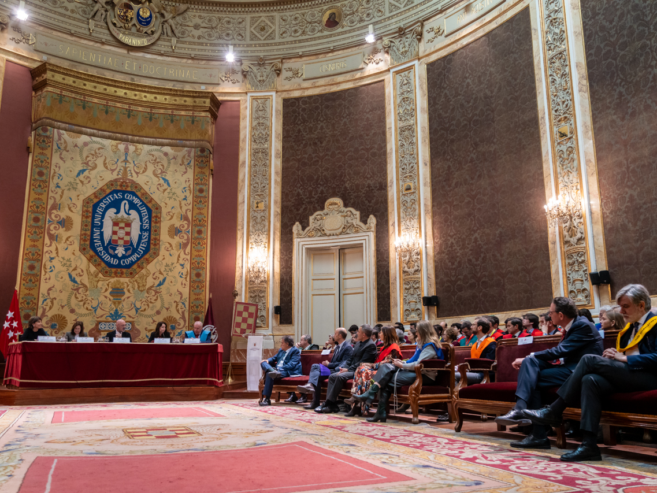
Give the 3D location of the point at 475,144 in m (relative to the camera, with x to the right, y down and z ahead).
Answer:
(2.61, -1.81, 9.83)

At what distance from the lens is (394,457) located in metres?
3.43

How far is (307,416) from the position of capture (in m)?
6.10

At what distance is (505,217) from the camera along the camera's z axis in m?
9.15

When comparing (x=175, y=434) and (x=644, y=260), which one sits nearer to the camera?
(x=175, y=434)

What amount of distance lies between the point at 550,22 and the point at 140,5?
28.4 feet

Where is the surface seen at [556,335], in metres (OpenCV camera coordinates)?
(1.80, 0.70, 4.36)

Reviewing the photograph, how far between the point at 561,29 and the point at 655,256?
3.93m

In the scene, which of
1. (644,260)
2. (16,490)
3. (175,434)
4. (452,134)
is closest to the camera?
(16,490)

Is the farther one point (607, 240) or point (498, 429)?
point (607, 240)

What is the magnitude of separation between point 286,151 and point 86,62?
4.53m

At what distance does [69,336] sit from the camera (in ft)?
31.6

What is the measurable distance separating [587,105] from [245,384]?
25.4 ft

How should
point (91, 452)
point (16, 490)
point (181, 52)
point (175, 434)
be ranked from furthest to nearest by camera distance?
1. point (181, 52)
2. point (175, 434)
3. point (91, 452)
4. point (16, 490)

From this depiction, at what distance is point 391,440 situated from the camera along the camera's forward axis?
419 cm

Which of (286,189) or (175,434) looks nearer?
(175,434)

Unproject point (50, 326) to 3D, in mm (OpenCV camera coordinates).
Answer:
(-5168, 1483, 10407)

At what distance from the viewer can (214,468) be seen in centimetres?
307

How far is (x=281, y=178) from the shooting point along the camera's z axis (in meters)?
12.0

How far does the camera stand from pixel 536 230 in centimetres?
864

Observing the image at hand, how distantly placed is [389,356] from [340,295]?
5.54 m

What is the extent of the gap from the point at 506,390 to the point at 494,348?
2.12 metres

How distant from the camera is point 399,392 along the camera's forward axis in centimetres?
578
